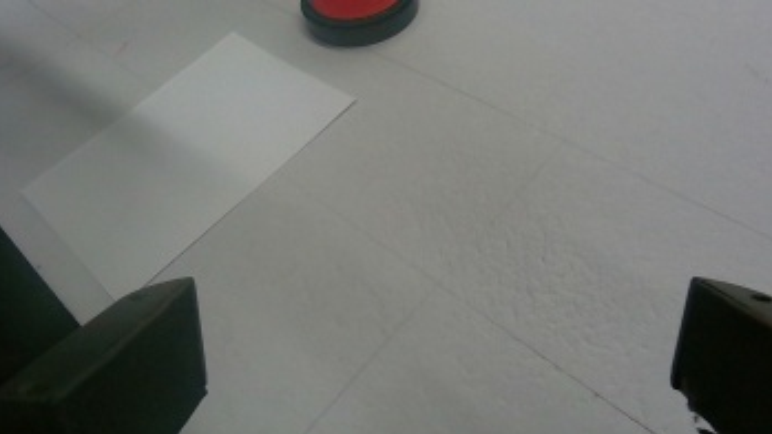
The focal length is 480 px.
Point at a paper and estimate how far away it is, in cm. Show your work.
Pixel: (189, 145)
Edges: (69, 247), (301, 73)
Size in pixels = sqrt((301 - 69)^2 + (247 - 73)^2) = 290 px
Actual size: about 14.6 cm
Depth = focal length * actual size / size in pixels = 480 * 14.6 / 290 = 24.2 cm
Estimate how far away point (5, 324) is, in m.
0.209
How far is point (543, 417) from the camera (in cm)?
16.2
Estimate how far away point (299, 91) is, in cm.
25.7
